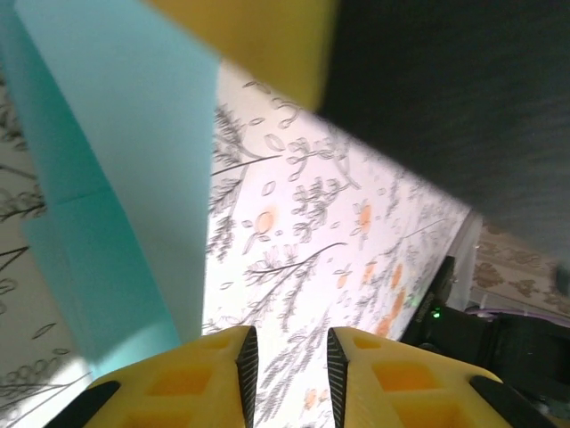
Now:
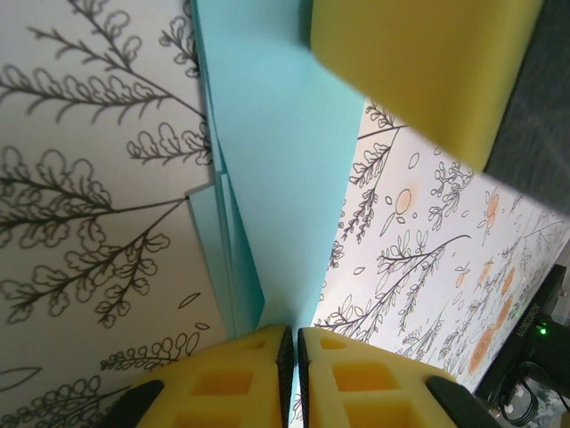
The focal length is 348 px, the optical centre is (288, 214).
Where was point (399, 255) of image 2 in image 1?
[268, 268]
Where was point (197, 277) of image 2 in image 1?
[50, 310]
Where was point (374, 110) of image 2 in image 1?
[218, 152]
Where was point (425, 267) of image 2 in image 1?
[300, 275]
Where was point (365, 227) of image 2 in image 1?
[226, 249]
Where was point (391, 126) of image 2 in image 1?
[239, 163]
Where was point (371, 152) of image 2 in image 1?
[221, 187]
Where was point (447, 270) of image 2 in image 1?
[325, 274]
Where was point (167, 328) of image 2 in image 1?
[22, 358]
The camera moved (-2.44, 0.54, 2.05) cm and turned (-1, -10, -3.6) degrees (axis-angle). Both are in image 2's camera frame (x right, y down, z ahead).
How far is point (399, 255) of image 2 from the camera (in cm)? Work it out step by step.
Same point in image 1: (268, 268)
Lens distortion: small
Corrected for the turn = (268, 268) rotated by (1, 10, 3.6) degrees = (326, 263)
Parallax in x = 326 - 399 = -73 px
Pixels from centre = 326 - 288 = 38 px
Depth = (focal length · move right - pixels from centre · move ahead) / parallax = (348 · (-2.44) - 38 · 2.05) / (-73) = (-849.12 - 77.9) / (-73) = -927.02 / (-73) = 12.7 cm
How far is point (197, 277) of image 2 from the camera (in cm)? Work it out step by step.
Same point in image 1: (50, 310)
Lens distortion: small
Corrected for the turn = (50, 310) rotated by (1, 10, 3.6) degrees = (126, 283)
Parallax in x = 126 - 197 = -71 px
Pixels from centre = 126 - 288 = -162 px
Depth = (focal length · move right - pixels from centre · move ahead) / parallax = (348 · (-2.44) - (-162) · 2.05) / (-71) = (-849.12 - (-332.1)) / (-71) = -517.02 / (-71) = 7.3 cm
